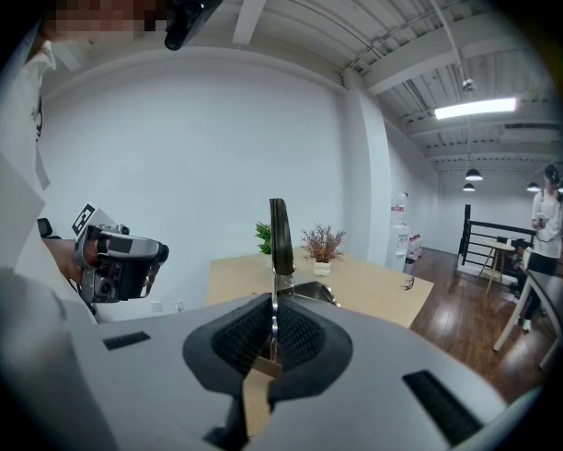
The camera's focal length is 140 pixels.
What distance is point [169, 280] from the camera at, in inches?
From the viewpoint of this photo, point [169, 280] is 32.9in away.
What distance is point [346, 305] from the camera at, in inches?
From the viewpoint of this photo, point [346, 305] is 18.9in away.
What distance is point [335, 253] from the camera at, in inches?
From the viewpoint of this photo, point [335, 253] is 26.4in away.
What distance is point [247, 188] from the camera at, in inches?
From the viewpoint of this photo, point [247, 188] is 40.1in away.
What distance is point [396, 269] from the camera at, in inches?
From the viewpoint of this photo, point [396, 269] is 67.6in away.
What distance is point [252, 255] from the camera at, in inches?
From the viewpoint of this photo, point [252, 255] is 42.0in away.
